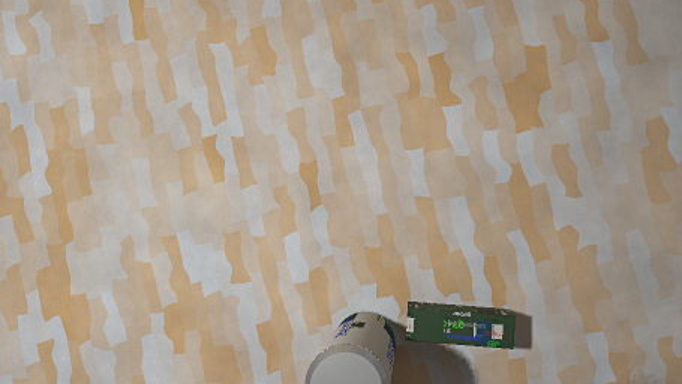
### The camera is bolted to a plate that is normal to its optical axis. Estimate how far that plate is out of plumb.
81°.

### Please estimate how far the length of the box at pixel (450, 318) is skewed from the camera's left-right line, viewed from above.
4°.

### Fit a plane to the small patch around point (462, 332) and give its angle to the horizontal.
0°.

